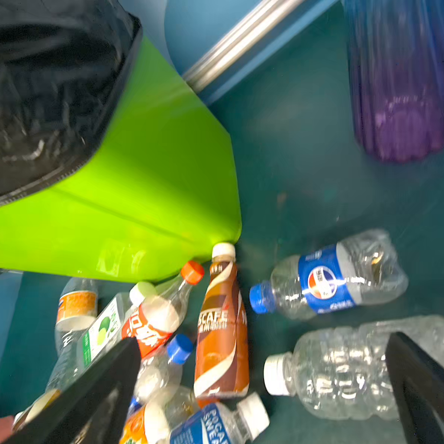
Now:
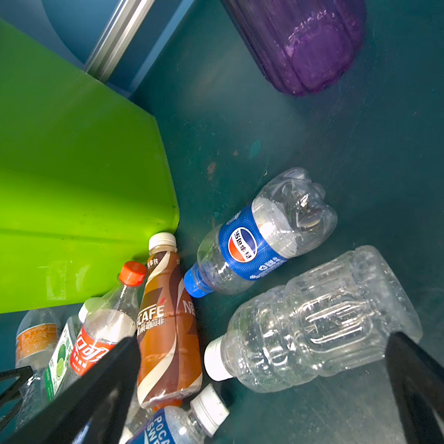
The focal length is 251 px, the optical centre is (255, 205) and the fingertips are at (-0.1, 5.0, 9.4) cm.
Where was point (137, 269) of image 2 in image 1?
[197, 269]
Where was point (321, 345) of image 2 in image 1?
[390, 391]
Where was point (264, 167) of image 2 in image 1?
[336, 214]
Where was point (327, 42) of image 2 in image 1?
[416, 124]
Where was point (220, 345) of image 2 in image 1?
[282, 363]
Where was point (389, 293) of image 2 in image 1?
out of view
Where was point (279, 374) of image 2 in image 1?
[344, 405]
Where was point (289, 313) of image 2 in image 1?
[363, 355]
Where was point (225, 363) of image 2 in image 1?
[286, 380]
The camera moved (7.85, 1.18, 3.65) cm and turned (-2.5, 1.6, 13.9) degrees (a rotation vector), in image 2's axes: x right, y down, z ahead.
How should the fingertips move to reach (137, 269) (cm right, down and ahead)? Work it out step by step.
Same point in image 1: (197, 269)
Lens distortion: small
With the camera's turn undone = (197, 269) rotated by (2.5, -1.6, -13.9) degrees = (206, 271)
Parallax in x = 206 - 137 = 69 px
Pixels from centre = 206 - 255 = -49 px
Depth = (focal length * move right - pixels from centre * move ahead) / parallax = (251 * 7.85 - (-49) * 3.65) / 69 = (1970.35 - (-178.85)) / 69 = 2149.2 / 69 = 31.1 cm
Right of the camera ≈ -14.7 cm
Down from the camera ≈ 7.4 cm
Offset = (right, down, depth) - fingertips = (-14.7, 7.4, 31.1) - (-0.1, 5.0, 9.4) = (-14.6, 2.4, 21.7) cm
If I closed now, would that point be between the fingertips? no
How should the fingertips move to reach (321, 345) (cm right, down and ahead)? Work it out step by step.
Same point in image 1: (390, 391)
Lens distortion: small
With the camera's turn undone = (390, 391) rotated by (2.5, -1.6, -13.9) degrees = (415, 337)
Parallax in x = 415 - 321 = 94 px
Pixels from centre = 415 - 255 = 160 px
Depth = (focal length * move right - pixels from centre * move ahead) / parallax = (251 * 7.85 - 160 * 3.65) / 94 = (1970.35 - 584) / 94 = 1386.35 / 94 = 14.7 cm
Right of the camera ≈ 3.9 cm
Down from the camera ≈ 7.6 cm
Offset = (right, down, depth) - fingertips = (3.9, 7.6, 14.7) - (-0.1, 5.0, 9.4) = (4.0, 2.6, 5.3) cm
If I closed now, would that point be between the fingertips? no
